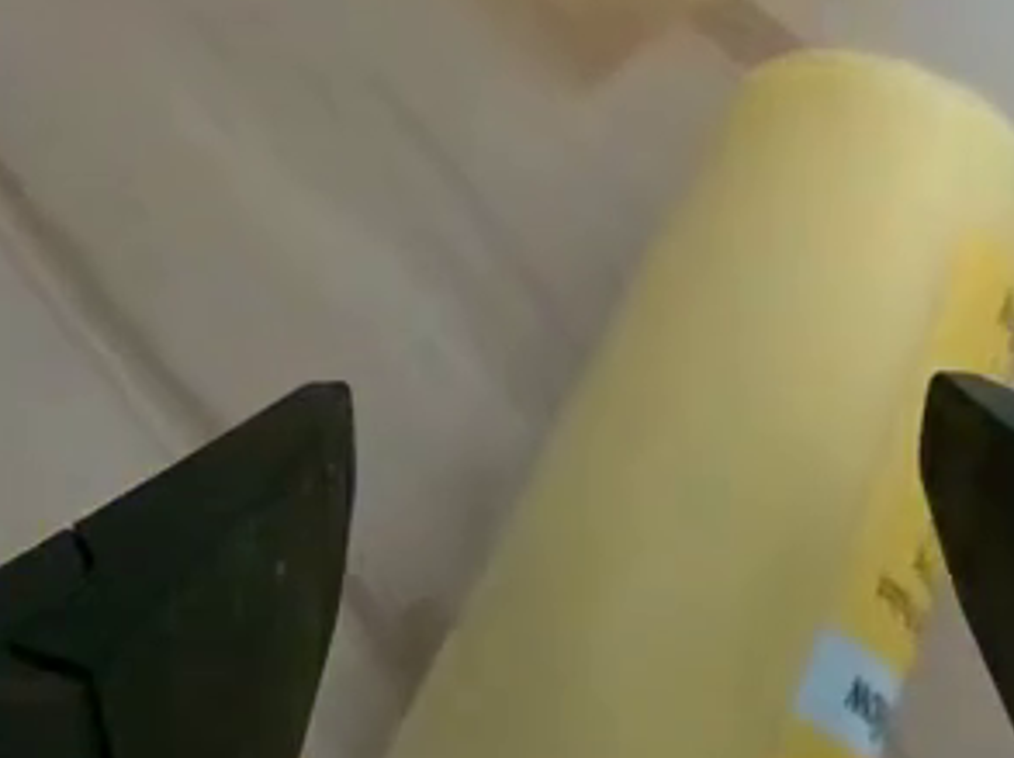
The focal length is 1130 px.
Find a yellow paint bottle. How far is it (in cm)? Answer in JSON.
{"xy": [645, 725], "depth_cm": 11.1}
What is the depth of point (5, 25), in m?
0.211
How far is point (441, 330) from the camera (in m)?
0.180
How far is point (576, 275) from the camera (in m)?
0.183
